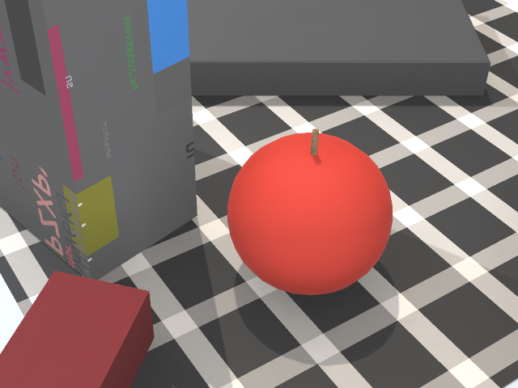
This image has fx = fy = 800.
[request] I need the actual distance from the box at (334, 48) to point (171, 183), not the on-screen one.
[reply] My estimate is 5.6 inches.
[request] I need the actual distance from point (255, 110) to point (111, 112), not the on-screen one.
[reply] My estimate is 5.6 inches.
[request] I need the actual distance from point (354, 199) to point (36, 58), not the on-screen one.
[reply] My estimate is 4.7 inches.
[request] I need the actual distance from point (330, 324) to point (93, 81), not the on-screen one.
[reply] My estimate is 5.0 inches.
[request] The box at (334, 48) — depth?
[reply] That's 16.6 inches.
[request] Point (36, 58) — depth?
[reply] I'd estimate 10.2 inches.
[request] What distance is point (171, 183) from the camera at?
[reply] Maybe 12.9 inches.
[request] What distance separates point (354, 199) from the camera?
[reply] Close to 11.2 inches.
